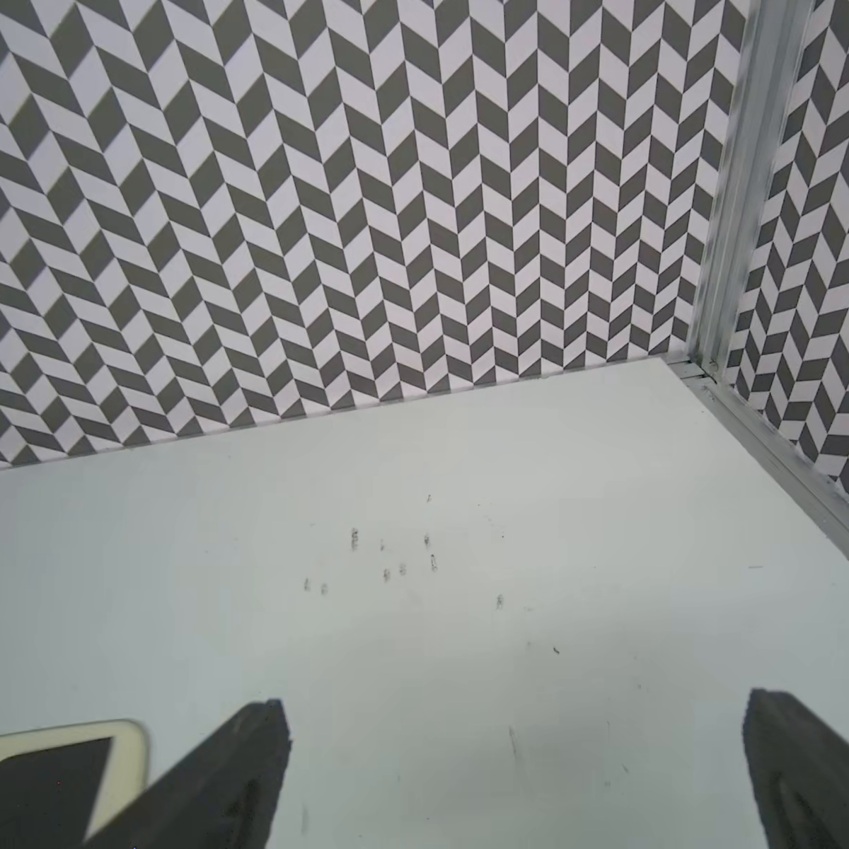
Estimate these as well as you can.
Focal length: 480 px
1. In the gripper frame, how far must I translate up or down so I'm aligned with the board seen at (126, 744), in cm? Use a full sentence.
The up/down offset of the board seen at (126, 744) from the tool axis, in the gripper frame, is 15.4 cm down.
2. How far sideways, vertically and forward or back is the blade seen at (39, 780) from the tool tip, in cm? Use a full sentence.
Relative to the jaws and in their own frame, the blade seen at (39, 780) is 20.9 cm left, 15.8 cm down and 7.4 cm forward.
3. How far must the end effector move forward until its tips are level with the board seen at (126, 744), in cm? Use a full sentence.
For the fingertips to be even with the board seen at (126, 744), the arm must advance 8.8 cm.
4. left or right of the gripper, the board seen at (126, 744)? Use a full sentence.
The board seen at (126, 744) is positioned to the gripper's left.
